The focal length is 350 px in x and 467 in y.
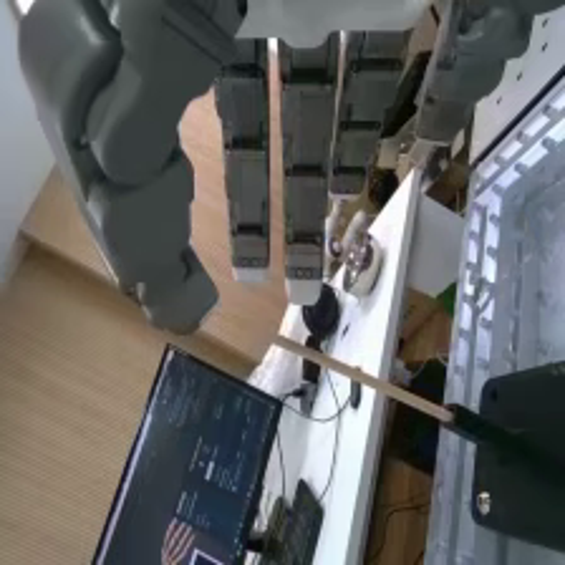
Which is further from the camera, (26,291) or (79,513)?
(26,291)

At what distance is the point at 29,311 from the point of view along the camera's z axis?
2.397 m

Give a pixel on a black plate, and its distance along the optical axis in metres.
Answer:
(523, 472), 0.186 metres

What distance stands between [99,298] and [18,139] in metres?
0.908

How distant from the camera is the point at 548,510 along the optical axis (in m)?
0.169

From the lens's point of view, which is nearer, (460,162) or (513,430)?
(513,430)

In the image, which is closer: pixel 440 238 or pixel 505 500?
pixel 505 500

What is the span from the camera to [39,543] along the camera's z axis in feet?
6.950

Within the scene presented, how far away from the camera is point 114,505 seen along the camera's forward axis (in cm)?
81.9

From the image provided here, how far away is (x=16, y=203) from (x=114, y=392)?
1.130 m

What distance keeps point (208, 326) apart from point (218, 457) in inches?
66.96

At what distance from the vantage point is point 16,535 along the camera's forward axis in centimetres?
210.7

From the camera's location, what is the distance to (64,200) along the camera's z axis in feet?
7.969

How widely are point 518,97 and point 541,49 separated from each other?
3.5 centimetres

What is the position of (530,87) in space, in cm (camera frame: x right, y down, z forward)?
(21.9, -13.1, 30.7)

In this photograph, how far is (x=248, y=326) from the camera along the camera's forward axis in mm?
2557

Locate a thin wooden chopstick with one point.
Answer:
(366,379)

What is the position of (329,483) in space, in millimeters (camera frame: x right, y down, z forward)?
(80, 281, 637)

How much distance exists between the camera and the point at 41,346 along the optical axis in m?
2.370
